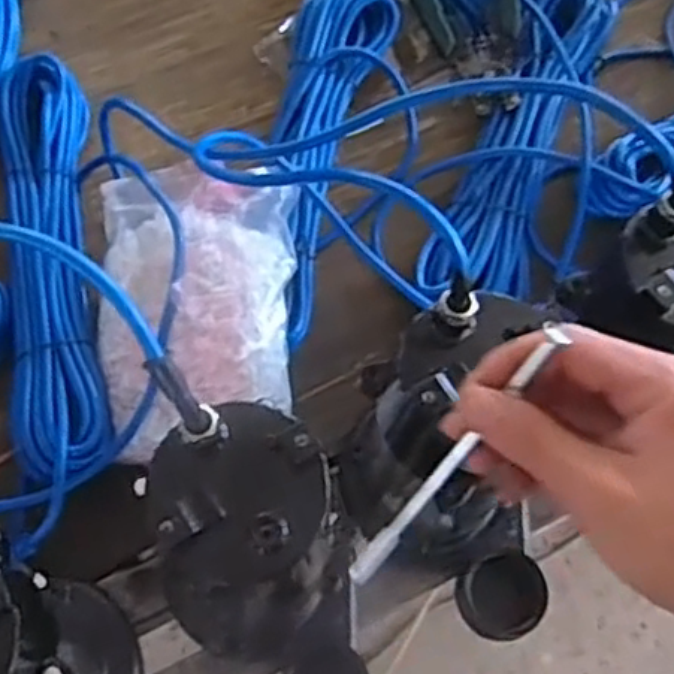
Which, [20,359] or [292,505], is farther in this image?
[20,359]

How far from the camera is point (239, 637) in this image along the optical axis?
0.590 metres

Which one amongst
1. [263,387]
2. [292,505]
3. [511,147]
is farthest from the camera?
[511,147]

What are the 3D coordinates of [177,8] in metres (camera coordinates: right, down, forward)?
(-0.146, -0.300, 0.813)

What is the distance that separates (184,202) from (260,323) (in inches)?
4.57

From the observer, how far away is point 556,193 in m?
0.763

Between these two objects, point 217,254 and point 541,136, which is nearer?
point 217,254

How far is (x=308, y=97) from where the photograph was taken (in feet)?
2.430

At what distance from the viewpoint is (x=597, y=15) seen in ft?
2.602

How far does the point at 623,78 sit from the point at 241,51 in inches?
13.51

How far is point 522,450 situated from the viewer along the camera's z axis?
355 mm

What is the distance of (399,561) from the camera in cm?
63.7

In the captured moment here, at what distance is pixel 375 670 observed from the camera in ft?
4.514

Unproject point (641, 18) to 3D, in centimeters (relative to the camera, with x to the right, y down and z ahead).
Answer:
(28.1, -29.4, 84.7)

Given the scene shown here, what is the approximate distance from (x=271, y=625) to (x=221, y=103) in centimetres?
44.8

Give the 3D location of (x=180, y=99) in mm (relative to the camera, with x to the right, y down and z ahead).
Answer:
(-138, -209, 792)

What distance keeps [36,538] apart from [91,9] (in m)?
0.472

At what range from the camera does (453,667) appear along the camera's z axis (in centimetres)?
139.6

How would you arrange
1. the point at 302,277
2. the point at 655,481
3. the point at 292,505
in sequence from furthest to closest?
the point at 302,277, the point at 292,505, the point at 655,481

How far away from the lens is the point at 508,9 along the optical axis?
765mm

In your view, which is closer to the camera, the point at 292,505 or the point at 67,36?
the point at 292,505

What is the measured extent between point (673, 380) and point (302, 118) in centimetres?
46.6

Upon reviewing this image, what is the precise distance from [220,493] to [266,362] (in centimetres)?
19.7
